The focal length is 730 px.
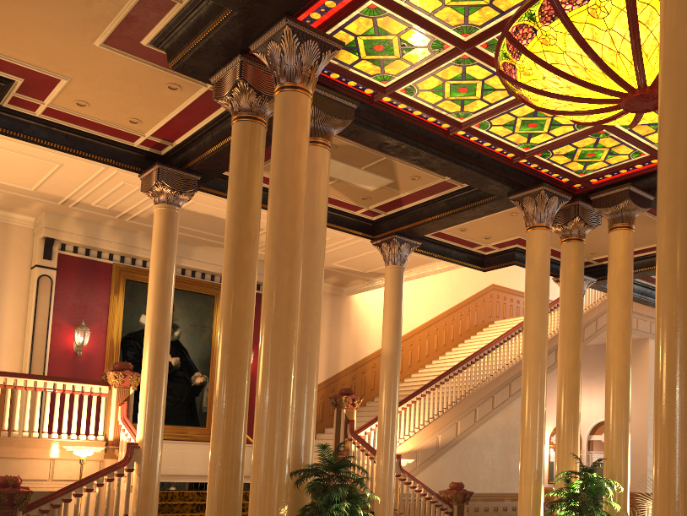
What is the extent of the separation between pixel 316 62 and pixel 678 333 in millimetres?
4846

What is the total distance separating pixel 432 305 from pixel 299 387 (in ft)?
43.8

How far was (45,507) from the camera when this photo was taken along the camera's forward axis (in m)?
8.92

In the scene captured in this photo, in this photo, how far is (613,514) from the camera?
938 cm

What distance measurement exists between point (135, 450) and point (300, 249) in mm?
4512

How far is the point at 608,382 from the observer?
9.99m

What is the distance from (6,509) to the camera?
861 centimetres

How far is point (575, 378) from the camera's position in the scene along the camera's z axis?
1053cm

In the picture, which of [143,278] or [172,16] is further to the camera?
[143,278]

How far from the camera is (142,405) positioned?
32.6 feet

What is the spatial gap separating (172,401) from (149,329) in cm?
548

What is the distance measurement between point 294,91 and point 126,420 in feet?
19.2

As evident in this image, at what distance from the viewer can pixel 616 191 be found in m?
10.5

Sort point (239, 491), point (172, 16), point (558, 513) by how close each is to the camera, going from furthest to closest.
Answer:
point (558, 513), point (172, 16), point (239, 491)

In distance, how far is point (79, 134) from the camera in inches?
413

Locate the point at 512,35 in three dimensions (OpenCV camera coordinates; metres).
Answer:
(1.61, -2.10, 7.51)

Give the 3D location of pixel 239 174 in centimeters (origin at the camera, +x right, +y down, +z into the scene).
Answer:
(-105, -81, 776)

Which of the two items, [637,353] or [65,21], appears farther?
[637,353]

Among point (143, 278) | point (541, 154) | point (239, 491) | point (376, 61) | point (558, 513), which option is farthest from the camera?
point (143, 278)

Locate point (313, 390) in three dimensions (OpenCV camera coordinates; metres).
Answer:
(-0.30, 1.40, 7.72)

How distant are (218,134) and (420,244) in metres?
4.63

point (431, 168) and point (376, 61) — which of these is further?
point (431, 168)

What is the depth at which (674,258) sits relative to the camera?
11.9ft
